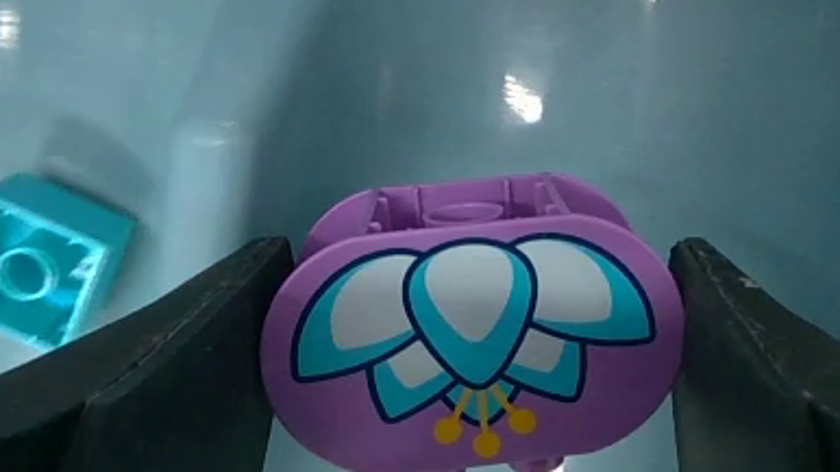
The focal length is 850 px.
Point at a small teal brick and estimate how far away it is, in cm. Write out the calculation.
Pixel: (40, 249)
Edges: (6, 332), (64, 187)
Span in pixels = sqrt((64 - 6)^2 + (332 - 187)^2) = 156 px
Actual span: about 3.7 cm
Depth = focal length * actual span / span in pixels = 850 * 3.7 / 156 = 20.2 cm
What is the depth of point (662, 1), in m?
0.188
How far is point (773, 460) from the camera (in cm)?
8.2
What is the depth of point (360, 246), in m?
0.119
